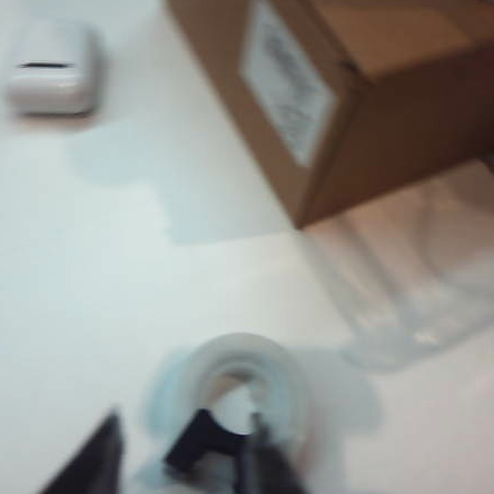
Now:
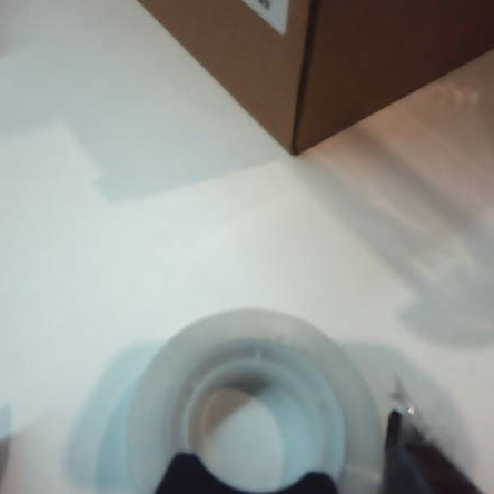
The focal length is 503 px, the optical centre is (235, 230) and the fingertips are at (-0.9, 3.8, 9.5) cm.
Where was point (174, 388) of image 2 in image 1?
[200, 373]
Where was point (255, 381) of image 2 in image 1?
[246, 374]
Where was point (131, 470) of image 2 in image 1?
[174, 414]
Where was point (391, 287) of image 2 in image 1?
[339, 329]
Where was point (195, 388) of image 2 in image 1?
[211, 375]
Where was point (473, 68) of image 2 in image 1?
[432, 181]
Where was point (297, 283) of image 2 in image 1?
[282, 318]
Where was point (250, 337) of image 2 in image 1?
[247, 350]
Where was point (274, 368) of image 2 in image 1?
[259, 369]
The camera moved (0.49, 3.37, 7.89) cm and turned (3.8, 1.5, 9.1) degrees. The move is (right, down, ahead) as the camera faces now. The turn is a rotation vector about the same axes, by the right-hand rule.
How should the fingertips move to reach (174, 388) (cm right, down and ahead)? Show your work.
In image 1: (200, 373)
Lens distortion: small
Corrected for the turn = (200, 373) rotated by (-3.8, -1.5, -9.1) degrees = (212, 415)
Parallax in x = 212 - 174 = 38 px
Pixels from centre = 212 - 235 = -23 px
Depth = (focal length * move right - pixels from centre * move ahead) / parallax = (503 * 0.49 - (-23) * 7.89) / 38 = (246.47 - (-181.47)) / 38 = 427.94 / 38 = 11.3 cm
Right of the camera = (x - centre x) * depth / focal length = (174 - 235) * 11.3 / 503 = -1.4 cm
Down from the camera = (y - centre y) * depth / focal length = (388 - 230) * 11.3 / 503 = 3.5 cm
From the fingertips = (right, down, depth) - fingertips = (-1.4, 3.5, 11.3) - (-0.9, 3.8, 9.5) = (-0.5, -0.3, 1.8) cm
Between the fingers? no
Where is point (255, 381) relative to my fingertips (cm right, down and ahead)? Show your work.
In image 1: (246, 374)
Lens distortion: small
Corrected for the turn = (246, 374) rotated by (-3.8, -1.5, -9.1) degrees = (259, 408)
Parallax in y = 408 - 381 = 27 px
Pixels from centre = 408 - 230 = 178 px
Depth = (focal length * move down - pixels from centre * move ahead) / parallax = (503 * 3.37 - 178 * 7.89) / 27 = (1695.11 - 1404.42) / 27 = 290.69 / 27 = 10.8 cm
Right of the camera = (x - centre x) * depth / focal length = (255 - 235) * 10.8 / 503 = 0.4 cm
Down from the camera = (y - centre y) * depth / focal length = (381 - 230) * 10.8 / 503 = 3.2 cm
From the fingertips = (right, down, depth) - fingertips = (0.4, 3.2, 10.8) - (-0.9, 3.8, 9.5) = (1.3, -0.6, 1.3) cm
Between the fingers? no
